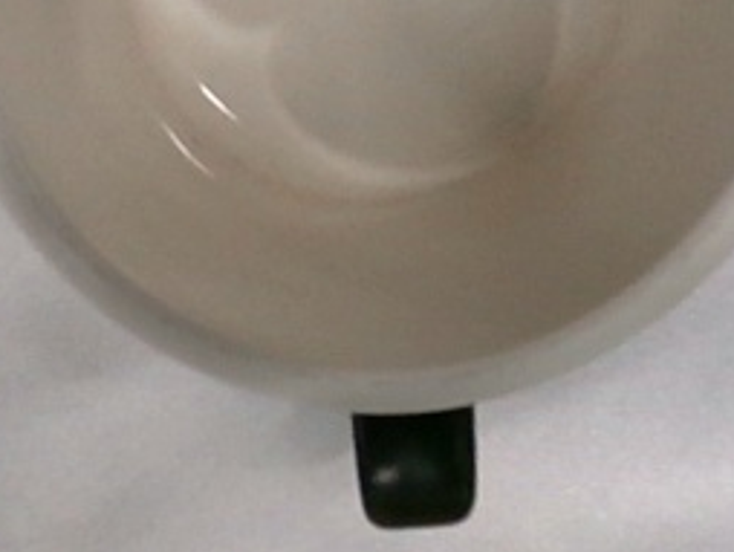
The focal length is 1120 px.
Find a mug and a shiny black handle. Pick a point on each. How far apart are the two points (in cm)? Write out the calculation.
Mug: pixel (394, 18), depth ≈ 19.1 cm
Shiny black handle: pixel (414, 460), depth ≈ 15.8 cm
Gap in the image plane ≈ 7.3 cm
Depth gap = 19.1 - 15.8 = 3.3 cm
Straight-line distance = √(gap in the image plane² + depth gap²) = √(7.3² + 3.3²) = 8.0 cm
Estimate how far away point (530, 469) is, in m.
0.218
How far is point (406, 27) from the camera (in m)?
0.192
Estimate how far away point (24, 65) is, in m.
0.188
